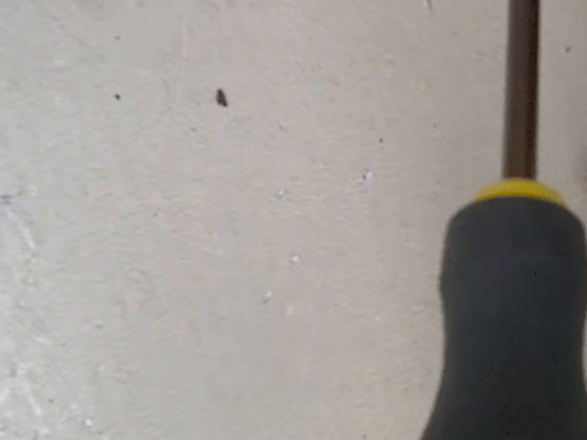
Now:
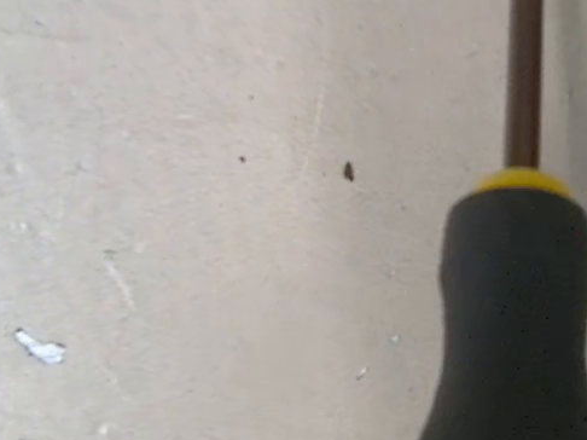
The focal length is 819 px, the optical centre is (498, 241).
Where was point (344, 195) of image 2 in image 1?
[221, 121]
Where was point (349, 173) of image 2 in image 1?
[222, 99]
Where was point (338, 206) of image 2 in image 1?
[217, 132]
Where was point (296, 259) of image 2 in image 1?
[184, 187]
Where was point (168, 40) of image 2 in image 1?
out of view
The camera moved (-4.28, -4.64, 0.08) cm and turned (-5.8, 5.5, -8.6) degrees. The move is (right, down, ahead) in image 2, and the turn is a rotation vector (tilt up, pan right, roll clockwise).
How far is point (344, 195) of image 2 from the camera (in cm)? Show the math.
Same point in image 1: (221, 121)
Lens distortion: small, but non-square pixels can throw off triangulation
Depth by eye: about 17.9 cm
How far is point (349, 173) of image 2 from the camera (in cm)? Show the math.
Same point in image 1: (222, 99)
Lens distortion: small, but non-square pixels can throw off triangulation
Depth by eye: about 17.8 cm
